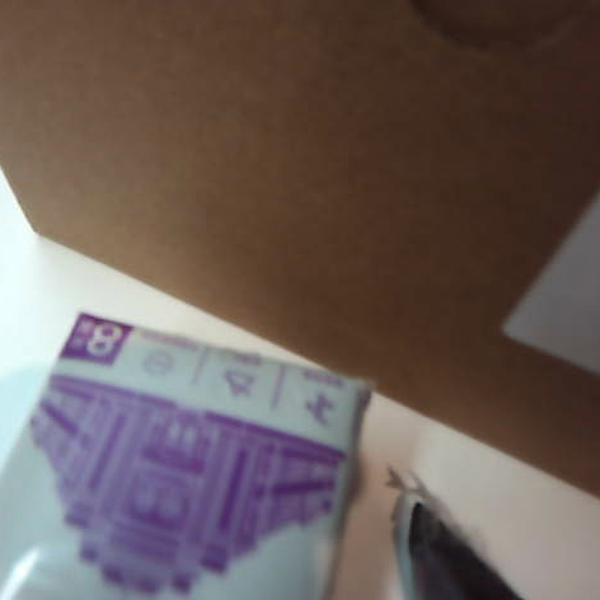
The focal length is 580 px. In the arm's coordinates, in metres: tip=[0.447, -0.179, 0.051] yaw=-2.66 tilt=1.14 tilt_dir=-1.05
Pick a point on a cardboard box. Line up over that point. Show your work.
Cardboard box: at (351, 173)
Spot straight below the gripper: (180, 527)
Error right in the picture ≈ 0.027 m
Error up in the picture ≈ 0.035 m
Picture right, in the arm's axes = (cos(yaw), sin(yaw)) = (cos(-2.66), sin(-2.66)) = (-0.886, -0.463)
Picture up, in the arm's axes = (-sin(yaw), cos(yaw)) = (0.463, -0.886)
Move = error right * picture right + error up * picture up = 0.027 * (-0.886, -0.463) + 0.035 * (0.463, -0.886) = (-0.008, -0.044) m
New position = tip + move = (0.447, -0.179) + (-0.008, -0.044) = (0.439, -0.223) m
Length of the move = sqrt((-0.008)^2 + (-0.044)^2) = 0.045 m
Lined up to begin with (within 0.02 m)? 0.045 >= 0.02, so no
